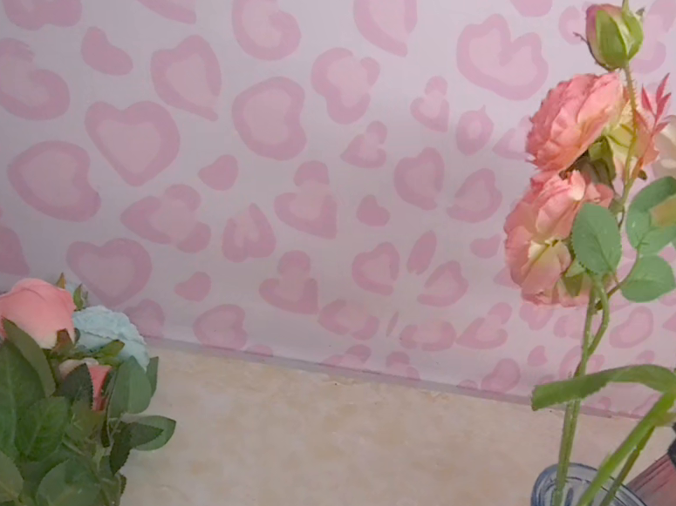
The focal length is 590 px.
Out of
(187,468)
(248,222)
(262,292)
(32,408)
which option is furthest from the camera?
(262,292)

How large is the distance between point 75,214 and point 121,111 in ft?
0.350

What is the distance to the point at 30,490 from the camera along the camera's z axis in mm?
433

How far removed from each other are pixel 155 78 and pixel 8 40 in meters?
0.103

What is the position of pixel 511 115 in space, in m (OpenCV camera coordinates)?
(0.186, -0.134, 0.616)

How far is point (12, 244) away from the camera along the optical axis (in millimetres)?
620

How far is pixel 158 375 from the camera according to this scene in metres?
0.617

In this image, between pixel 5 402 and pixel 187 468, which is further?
pixel 187 468

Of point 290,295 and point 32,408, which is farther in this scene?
point 290,295

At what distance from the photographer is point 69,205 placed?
2.000 feet

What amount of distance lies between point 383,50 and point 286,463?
1.238 ft

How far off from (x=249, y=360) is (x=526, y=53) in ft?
1.396

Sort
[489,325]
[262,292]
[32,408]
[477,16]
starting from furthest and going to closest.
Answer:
[489,325] → [262,292] → [477,16] → [32,408]

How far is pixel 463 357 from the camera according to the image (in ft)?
2.504

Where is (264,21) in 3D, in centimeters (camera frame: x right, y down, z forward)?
(-5.4, -18.1, 55.4)

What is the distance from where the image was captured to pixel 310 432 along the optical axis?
610mm

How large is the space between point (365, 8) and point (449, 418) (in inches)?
16.91

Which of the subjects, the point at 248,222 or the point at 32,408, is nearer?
the point at 32,408

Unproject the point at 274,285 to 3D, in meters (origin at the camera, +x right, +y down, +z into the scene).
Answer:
(-0.063, 0.037, 0.676)

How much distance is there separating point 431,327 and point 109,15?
437 millimetres

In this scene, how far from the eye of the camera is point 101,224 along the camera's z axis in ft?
2.038

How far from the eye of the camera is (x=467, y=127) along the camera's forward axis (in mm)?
617

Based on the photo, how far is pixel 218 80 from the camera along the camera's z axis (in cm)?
57.2
